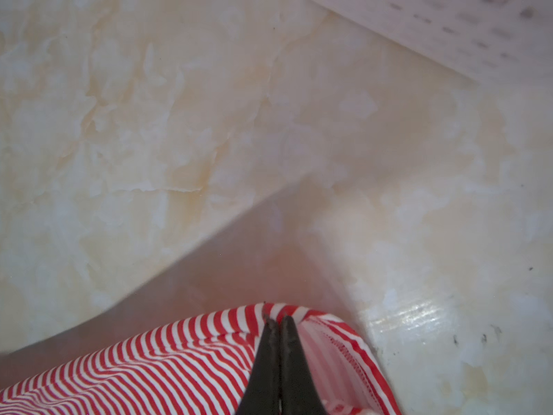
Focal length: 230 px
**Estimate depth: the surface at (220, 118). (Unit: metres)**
The camera is 0.150 metres from the surface at (220, 118).

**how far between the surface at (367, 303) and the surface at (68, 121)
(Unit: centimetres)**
approx 24.3 centimetres

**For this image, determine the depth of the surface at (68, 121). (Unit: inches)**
Roughly 6.8 inches from the viewpoint.

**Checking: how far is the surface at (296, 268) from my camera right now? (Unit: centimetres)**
Looks like 15.3 centimetres.

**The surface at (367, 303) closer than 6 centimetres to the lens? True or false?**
False

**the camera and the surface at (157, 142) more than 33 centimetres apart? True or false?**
False

